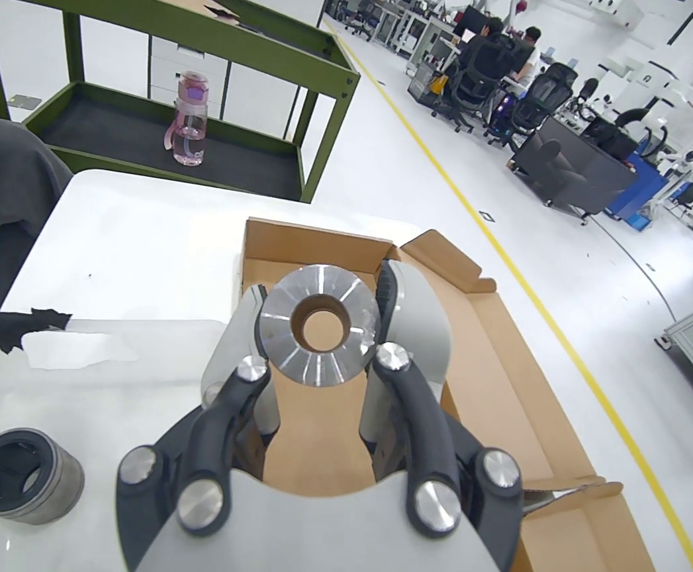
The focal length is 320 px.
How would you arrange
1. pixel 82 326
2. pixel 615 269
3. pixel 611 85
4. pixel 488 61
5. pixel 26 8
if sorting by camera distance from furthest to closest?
pixel 488 61
pixel 611 85
pixel 615 269
pixel 26 8
pixel 82 326

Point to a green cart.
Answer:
(198, 49)

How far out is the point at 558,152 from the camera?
3.247 m

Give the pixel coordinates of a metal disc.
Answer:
(320, 333)

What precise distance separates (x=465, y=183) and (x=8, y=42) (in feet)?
11.080

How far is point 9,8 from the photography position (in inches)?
76.95

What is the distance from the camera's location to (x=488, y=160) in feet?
12.046

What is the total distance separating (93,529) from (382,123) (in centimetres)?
328.7

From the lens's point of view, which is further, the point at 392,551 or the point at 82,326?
the point at 82,326

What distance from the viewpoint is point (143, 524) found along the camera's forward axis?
0.190ft

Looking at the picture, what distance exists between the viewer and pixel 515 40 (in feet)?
12.505

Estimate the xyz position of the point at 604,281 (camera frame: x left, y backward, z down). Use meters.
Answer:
(-2.151, -2.649, -0.031)

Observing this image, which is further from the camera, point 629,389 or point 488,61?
point 488,61

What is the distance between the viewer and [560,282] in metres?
2.255

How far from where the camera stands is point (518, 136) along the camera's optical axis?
4314 millimetres

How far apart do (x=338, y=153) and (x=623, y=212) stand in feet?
14.026

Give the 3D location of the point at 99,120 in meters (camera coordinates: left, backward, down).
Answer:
(0.665, -0.795, -0.443)

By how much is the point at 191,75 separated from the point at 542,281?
2.236m

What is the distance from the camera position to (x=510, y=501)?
0.213 feet
